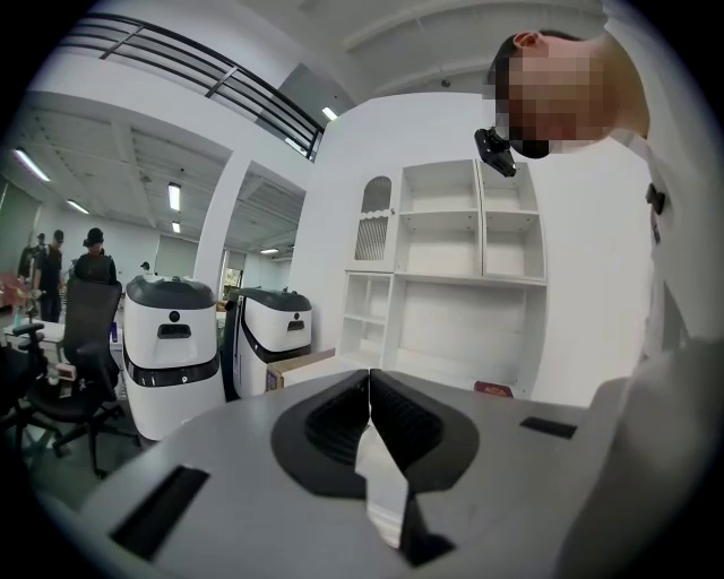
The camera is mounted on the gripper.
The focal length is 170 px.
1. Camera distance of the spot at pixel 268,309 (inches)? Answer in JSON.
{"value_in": 41.9}
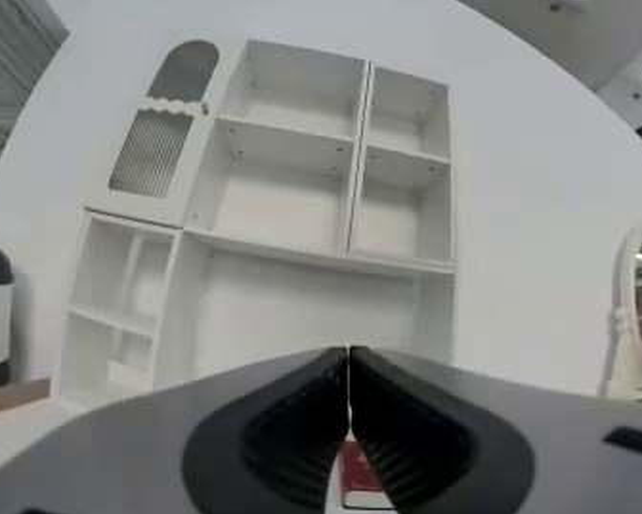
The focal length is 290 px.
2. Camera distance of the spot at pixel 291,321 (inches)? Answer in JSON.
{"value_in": 36.7}
